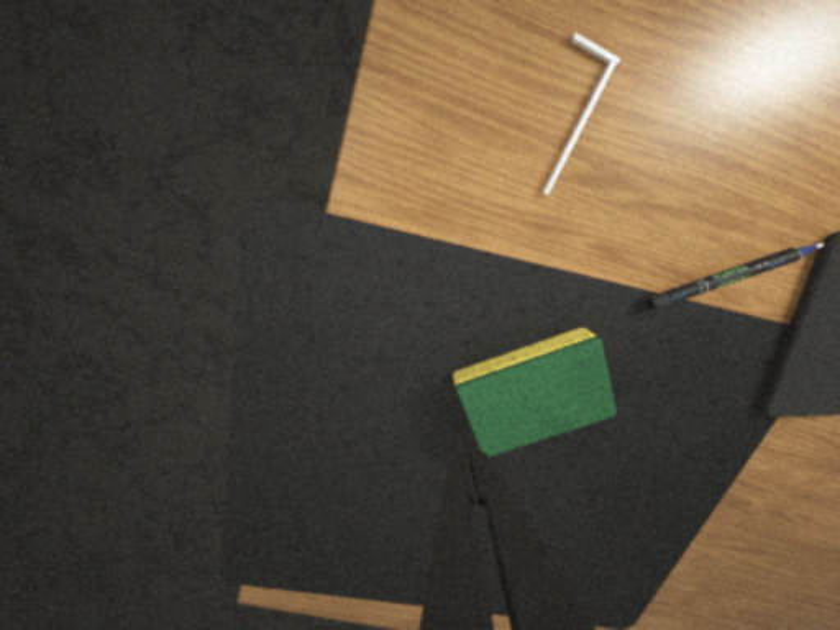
Is the hex key at (589, 105) less than 40 cm from where the fingers end? Reply YES or NO.
=> YES
The sponge at (537, 391) or the phone at (811, 345): which one is nearer the fingertips?
=> the sponge
The pen at (729, 276) on the left side of the tool? Reply YES or NO.
=> NO
In gripper-forward terms, how far away is the pen at (729, 276) from the tips?
=> 13.8 cm
Could you tell me the side and height adjustment to line the gripper up with pixel (806, 33)?
=> right: 21.9 cm, up: 18.4 cm
